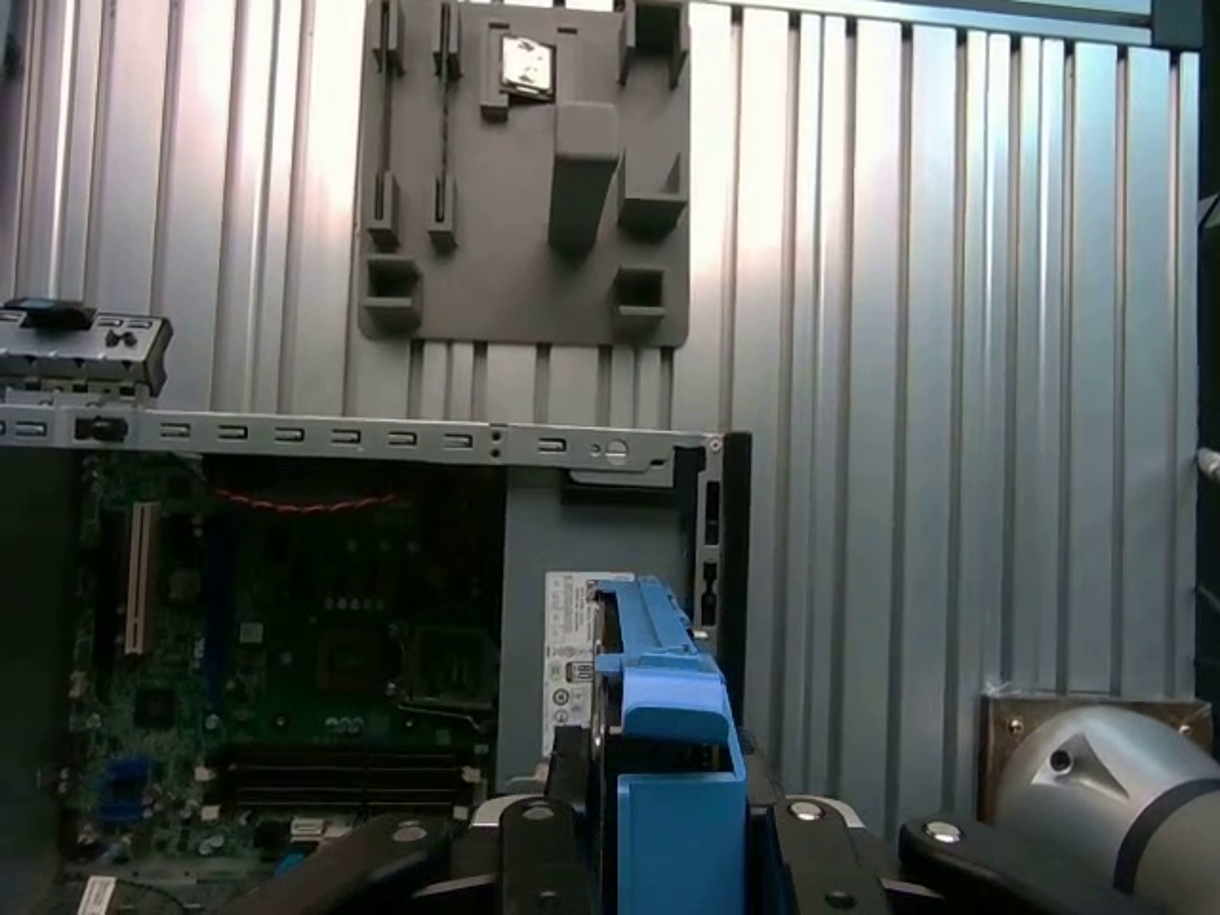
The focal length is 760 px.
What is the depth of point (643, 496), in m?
0.324
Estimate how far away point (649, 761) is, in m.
0.120
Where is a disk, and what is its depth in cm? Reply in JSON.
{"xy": [666, 725], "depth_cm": 11.8}
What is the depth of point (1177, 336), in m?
0.527
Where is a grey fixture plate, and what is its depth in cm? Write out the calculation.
Location: (525, 172)
Edges: (359, 171), (689, 175)
Size in pixels = √((689 - 359)² + (175 - 171)²) = 330 px
Actual size ≈ 20.6 cm
Distance = focal length × actual size / size in pixels = 760 × 20.6 / 330 = 47.4 cm
